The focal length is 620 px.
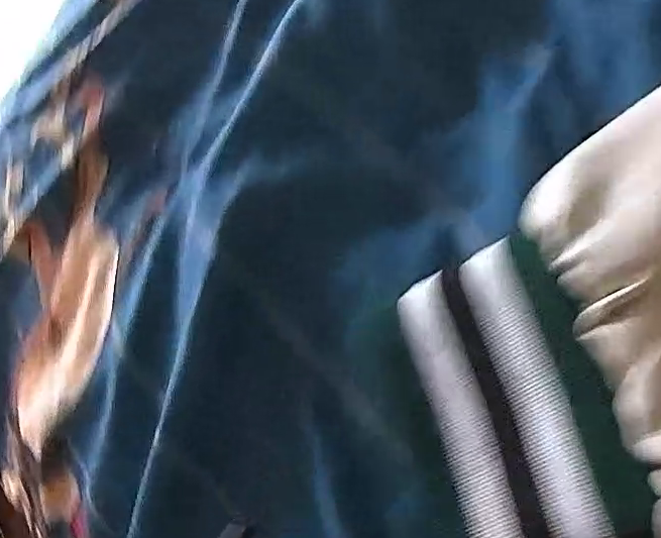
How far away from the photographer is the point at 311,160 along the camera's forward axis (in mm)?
210

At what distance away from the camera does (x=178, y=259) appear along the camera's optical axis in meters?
0.23

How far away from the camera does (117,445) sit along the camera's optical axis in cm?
22.7

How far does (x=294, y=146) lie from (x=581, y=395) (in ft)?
0.45

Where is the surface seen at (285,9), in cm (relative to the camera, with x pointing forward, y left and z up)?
(23.8, 2.4, 10.4)

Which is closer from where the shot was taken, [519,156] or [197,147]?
[519,156]

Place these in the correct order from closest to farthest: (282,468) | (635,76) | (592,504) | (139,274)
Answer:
(592,504), (635,76), (282,468), (139,274)

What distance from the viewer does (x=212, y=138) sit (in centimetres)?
23.8

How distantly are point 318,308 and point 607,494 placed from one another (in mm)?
112

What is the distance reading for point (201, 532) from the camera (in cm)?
20.4

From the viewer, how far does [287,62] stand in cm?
22.4

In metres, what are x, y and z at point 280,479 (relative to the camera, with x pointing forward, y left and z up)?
(0.194, 0.019, -0.066)

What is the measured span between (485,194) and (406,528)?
3.91 inches

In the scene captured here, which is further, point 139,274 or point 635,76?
point 139,274

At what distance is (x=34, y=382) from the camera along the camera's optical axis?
279mm

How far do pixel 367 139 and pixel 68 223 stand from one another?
169 mm

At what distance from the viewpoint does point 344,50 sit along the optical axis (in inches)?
8.42

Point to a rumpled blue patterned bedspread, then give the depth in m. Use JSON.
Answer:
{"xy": [471, 16], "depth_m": 0.194}
